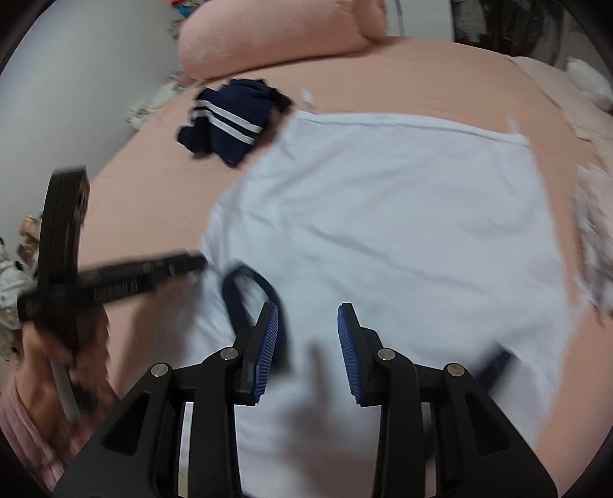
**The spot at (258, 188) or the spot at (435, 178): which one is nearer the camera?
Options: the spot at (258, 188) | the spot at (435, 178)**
the spot at (435, 178)

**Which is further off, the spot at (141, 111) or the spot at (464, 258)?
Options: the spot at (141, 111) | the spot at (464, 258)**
the spot at (141, 111)

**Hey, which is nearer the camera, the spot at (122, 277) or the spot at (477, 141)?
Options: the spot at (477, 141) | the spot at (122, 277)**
the spot at (122, 277)

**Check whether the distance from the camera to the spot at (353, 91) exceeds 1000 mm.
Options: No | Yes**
No

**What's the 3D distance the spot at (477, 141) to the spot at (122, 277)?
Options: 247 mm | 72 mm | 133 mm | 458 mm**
458 mm

